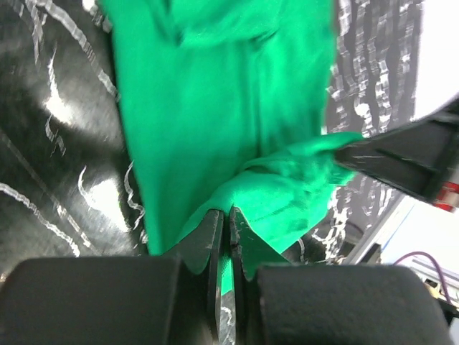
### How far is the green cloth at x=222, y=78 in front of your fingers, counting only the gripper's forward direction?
Approx. 10 cm.

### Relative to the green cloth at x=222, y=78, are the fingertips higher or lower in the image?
Lower.

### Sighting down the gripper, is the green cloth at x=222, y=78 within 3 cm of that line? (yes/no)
Yes.

